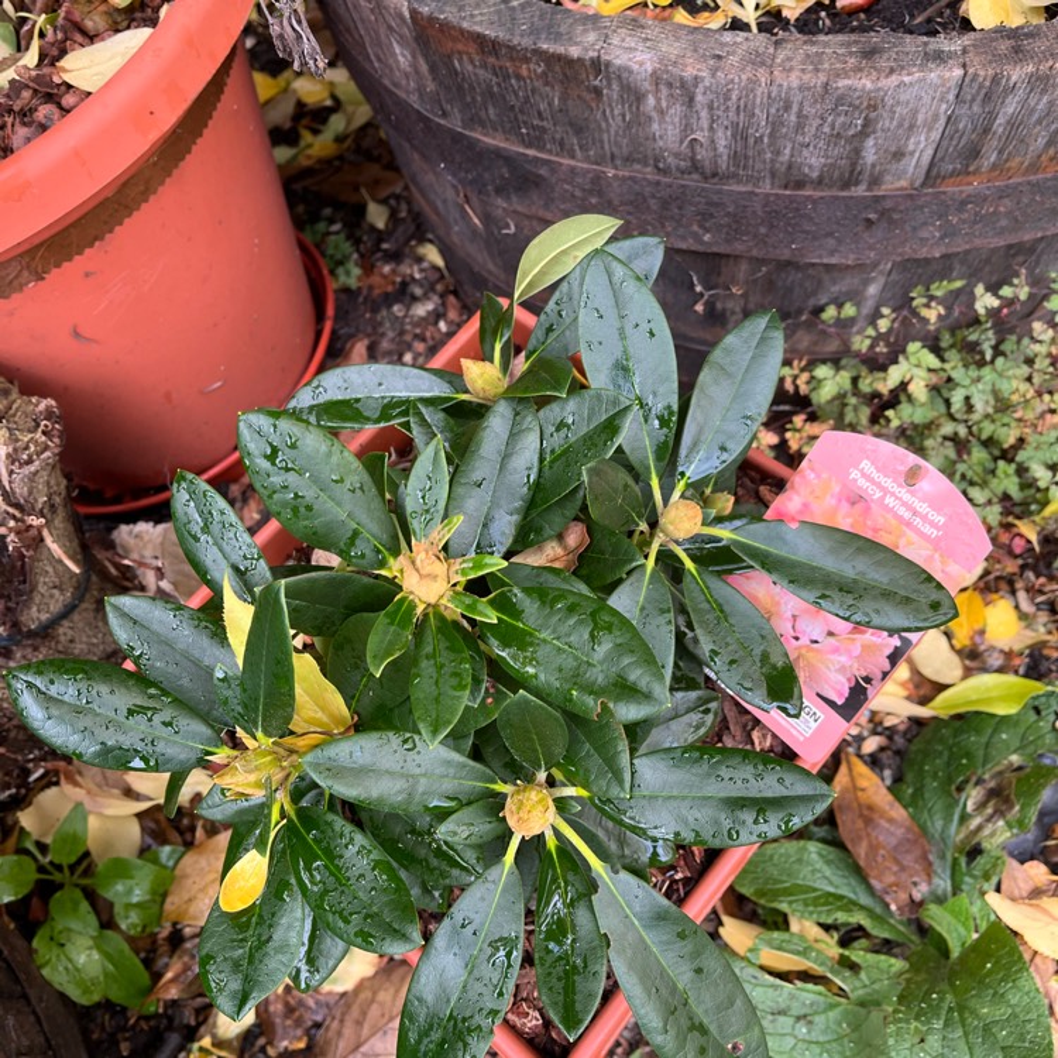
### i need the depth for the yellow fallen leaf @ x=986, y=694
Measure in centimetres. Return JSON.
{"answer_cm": 67.9}

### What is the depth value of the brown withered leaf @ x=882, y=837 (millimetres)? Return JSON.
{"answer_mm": 670}

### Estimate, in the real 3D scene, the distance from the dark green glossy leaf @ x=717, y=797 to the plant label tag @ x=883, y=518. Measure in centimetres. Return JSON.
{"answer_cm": 13.7}

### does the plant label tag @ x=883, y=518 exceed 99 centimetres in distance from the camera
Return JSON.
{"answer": false}

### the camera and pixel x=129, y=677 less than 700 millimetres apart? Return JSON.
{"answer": true}

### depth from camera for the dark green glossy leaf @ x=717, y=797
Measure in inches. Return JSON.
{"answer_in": 19.4}

